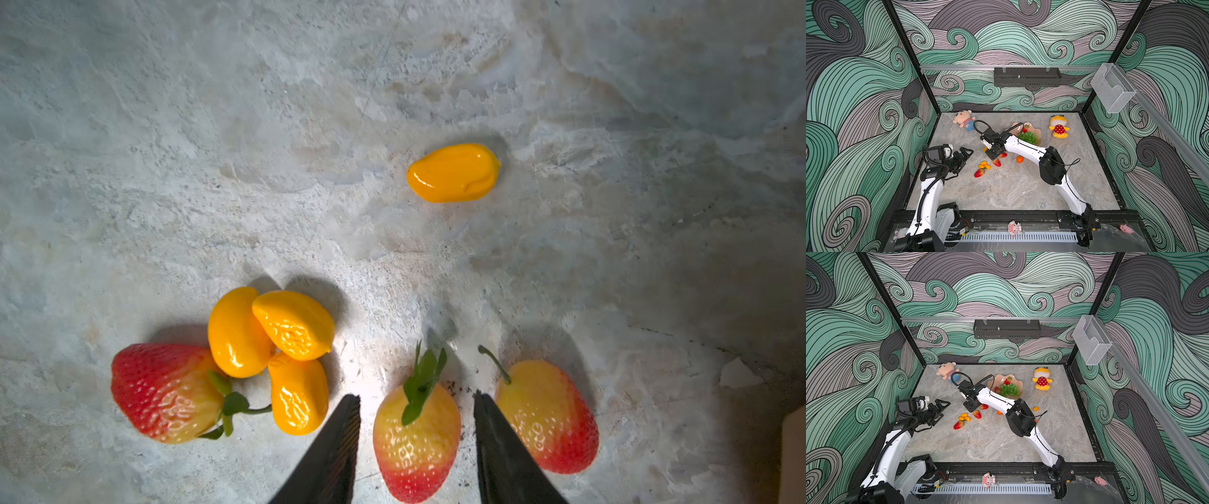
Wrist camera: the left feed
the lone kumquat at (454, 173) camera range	12cm
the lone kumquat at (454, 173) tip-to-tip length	4cm
